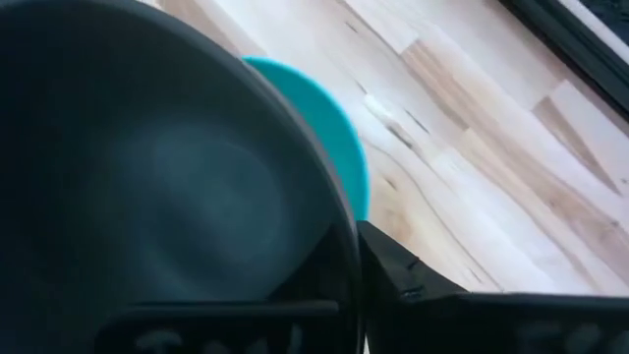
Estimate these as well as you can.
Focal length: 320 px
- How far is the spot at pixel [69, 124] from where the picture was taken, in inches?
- 4.7 inches.
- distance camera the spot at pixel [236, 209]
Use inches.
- 5.3 inches from the camera.
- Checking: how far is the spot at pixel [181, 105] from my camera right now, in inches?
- Somewhere near 4.7 inches.
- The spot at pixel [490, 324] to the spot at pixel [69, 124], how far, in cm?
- Estimated: 14.7 centimetres.
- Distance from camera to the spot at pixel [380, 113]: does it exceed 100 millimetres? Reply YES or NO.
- YES
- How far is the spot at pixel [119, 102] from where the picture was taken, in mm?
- Roughly 119 millimetres from the viewpoint.
